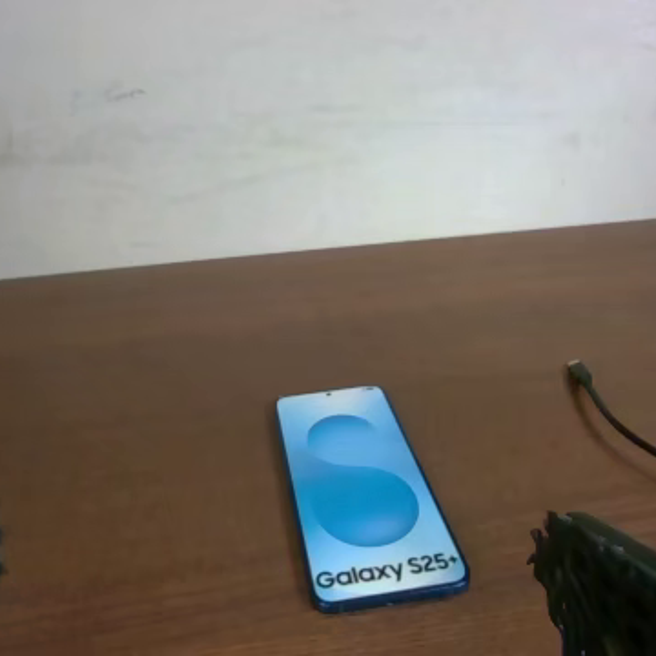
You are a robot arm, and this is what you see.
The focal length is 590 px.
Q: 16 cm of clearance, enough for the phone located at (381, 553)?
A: yes
